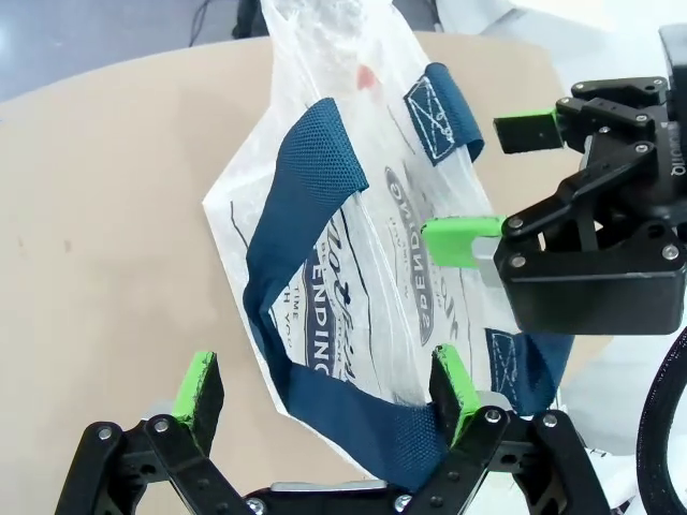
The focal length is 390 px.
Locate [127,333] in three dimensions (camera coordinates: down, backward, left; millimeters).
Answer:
(71, -344, 215)

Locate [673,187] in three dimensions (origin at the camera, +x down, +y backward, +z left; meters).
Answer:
(-0.025, -0.093, -0.109)

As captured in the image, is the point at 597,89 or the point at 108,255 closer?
the point at 597,89

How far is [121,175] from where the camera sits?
1.148ft

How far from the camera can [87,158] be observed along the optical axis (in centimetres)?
33.6

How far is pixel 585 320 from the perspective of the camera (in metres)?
0.106

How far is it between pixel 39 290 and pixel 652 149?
472mm

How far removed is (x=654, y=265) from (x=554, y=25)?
96.8 centimetres

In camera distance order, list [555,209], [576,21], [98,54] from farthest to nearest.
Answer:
[98,54]
[576,21]
[555,209]

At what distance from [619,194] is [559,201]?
25 mm

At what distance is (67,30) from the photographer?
3.375 feet

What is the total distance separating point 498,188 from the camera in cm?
52.5

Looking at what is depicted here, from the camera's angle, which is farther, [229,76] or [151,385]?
[229,76]

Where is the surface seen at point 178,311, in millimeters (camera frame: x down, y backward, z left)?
(50, -365, 164)

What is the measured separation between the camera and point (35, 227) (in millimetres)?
312

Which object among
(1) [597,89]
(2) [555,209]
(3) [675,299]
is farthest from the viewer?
(1) [597,89]

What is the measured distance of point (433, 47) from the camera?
1.658 ft

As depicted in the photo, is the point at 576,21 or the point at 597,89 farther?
the point at 576,21

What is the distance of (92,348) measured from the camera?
0.329 m

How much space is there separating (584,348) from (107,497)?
0.723 m

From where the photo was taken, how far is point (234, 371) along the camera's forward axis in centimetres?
38.1

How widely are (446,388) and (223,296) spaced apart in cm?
30.2

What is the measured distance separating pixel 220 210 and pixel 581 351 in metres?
0.622
